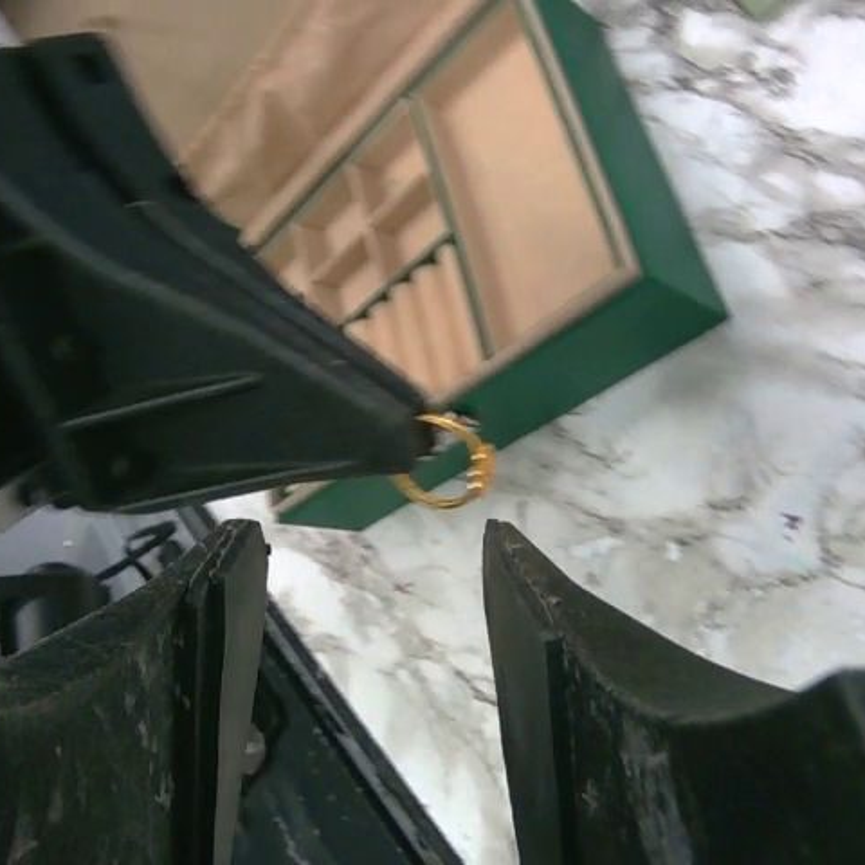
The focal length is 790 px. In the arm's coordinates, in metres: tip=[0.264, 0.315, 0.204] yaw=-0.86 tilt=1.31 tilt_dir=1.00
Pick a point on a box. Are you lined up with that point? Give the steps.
Box: at (418, 152)
Where the gripper would land if lowered vertically: (780, 602)
Offset right in the image: about -0.115 m
Offset up in the image: about 0.222 m
Image right, in the arm's axes = (cos(yaw), sin(yaw)) = (cos(-0.86), sin(-0.86)) = (0.652, -0.758)
Image up, in the arm's axes = (-sin(yaw), cos(yaw)) = (0.758, 0.652)
Move = offset right * image right + offset up * image up = -0.115 * (0.652, -0.758) + 0.222 * (0.758, 0.652) = (0.093, 0.232) m
New position = tip + move = (0.264, 0.315) + (0.093, 0.232) = (0.357, 0.547) m
Distance to move = sqrt(0.093^2 + 0.232^2) = 0.250 m
Lined up (within 0.02 m)? 0.250 >= 0.02, so no
